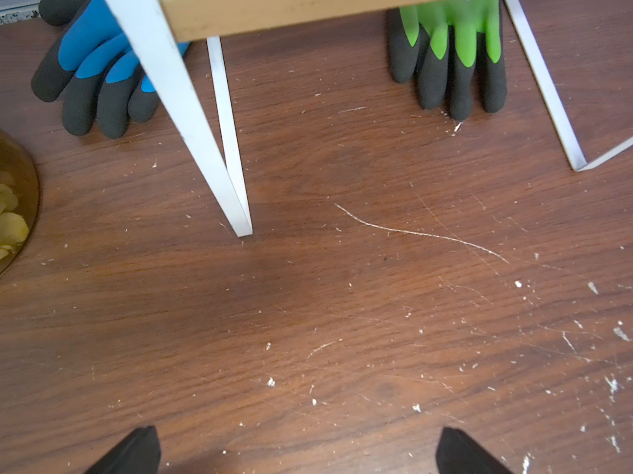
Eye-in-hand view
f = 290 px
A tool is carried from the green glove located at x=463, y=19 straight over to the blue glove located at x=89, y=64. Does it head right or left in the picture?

Left.

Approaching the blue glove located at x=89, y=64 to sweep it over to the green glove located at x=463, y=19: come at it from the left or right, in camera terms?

Left.

